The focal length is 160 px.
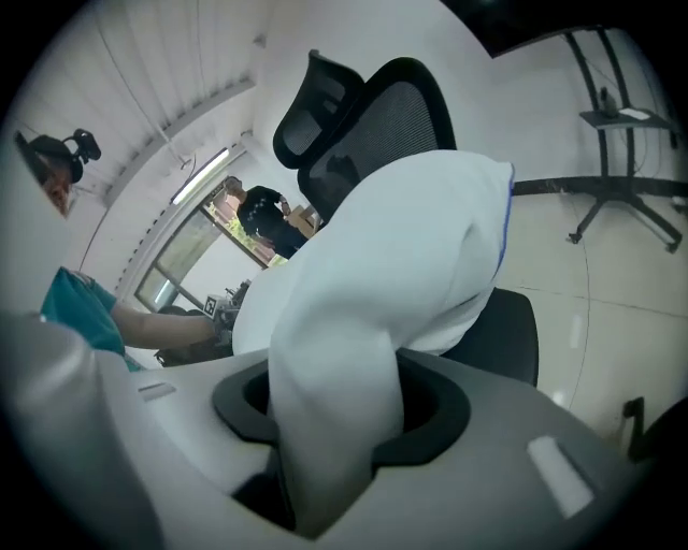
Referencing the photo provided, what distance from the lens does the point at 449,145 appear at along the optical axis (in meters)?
0.23

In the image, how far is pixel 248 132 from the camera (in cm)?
240.1

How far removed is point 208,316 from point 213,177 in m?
3.86

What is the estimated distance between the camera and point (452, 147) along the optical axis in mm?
237

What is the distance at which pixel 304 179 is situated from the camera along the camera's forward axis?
0.52m

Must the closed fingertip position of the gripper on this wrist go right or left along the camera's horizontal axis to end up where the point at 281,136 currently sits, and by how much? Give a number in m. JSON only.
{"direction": "left", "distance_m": 0.179}

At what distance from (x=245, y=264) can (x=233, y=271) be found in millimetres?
307

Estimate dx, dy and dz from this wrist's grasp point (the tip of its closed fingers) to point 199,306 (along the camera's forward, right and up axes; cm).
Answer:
(280.5, -324.6, -75.8)

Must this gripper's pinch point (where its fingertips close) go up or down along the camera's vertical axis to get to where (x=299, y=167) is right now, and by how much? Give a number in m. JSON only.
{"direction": "up", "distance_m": 0.388}

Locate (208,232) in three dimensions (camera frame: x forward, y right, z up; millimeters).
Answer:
(2889, -2954, 838)

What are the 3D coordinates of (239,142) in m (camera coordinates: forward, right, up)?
(2.476, -2.152, 2.660)

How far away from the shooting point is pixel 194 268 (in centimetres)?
283.6

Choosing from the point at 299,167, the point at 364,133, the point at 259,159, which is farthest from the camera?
the point at 259,159

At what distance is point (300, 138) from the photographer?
0.38 meters

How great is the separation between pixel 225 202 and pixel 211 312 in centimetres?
377.6

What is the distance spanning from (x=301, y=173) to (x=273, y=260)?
3500 millimetres

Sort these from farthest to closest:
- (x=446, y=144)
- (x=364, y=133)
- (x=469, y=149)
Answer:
1. (x=469, y=149)
2. (x=364, y=133)
3. (x=446, y=144)

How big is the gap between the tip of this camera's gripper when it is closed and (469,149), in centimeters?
158.0

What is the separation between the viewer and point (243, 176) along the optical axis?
2832 millimetres

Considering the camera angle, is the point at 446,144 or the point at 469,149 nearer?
the point at 446,144

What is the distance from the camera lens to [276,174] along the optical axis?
290.0 centimetres

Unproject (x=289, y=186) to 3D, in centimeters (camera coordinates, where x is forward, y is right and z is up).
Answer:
(315.2, -115.0, 181.2)

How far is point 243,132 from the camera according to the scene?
2.32 m

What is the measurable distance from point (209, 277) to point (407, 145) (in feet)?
13.70

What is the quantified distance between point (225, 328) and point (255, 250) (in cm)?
350.9

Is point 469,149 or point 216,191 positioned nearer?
point 469,149

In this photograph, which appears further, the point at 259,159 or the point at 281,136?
the point at 259,159
